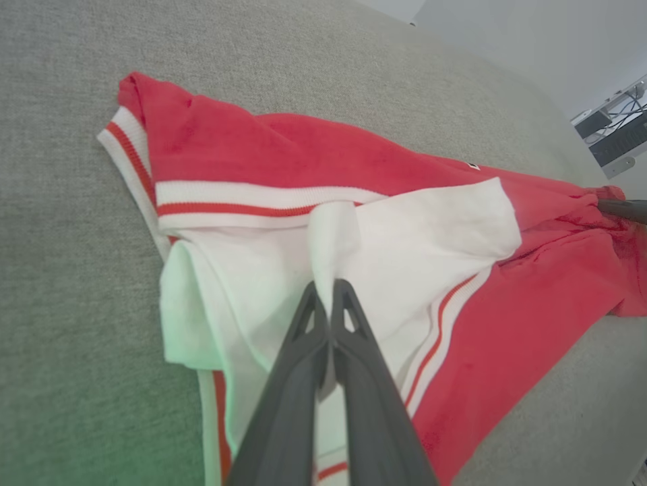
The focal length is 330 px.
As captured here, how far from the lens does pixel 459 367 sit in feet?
0.488

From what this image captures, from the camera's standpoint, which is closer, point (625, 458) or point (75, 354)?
point (75, 354)

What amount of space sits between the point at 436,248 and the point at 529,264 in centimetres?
8.6

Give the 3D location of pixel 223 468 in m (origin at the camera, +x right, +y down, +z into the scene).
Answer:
(-0.030, 0.067, 0.100)

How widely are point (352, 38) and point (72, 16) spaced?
174 mm

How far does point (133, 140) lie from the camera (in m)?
0.121

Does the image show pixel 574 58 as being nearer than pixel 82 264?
No

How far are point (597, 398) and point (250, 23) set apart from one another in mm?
325

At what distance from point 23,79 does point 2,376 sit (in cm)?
10.5

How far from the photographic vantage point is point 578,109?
106.3 centimetres

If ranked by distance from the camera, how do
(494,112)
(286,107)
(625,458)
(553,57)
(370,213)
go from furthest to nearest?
(553,57) → (494,112) → (625,458) → (286,107) → (370,213)

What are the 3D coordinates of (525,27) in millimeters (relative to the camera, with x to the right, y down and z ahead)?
(490, -524, 747)

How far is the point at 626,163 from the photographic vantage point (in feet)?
3.451

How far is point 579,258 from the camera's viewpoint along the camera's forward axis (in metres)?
0.238

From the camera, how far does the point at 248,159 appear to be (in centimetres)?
12.7

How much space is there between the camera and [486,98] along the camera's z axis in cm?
30.2

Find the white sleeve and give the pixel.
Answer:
[331, 230]

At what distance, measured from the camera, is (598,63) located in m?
0.873
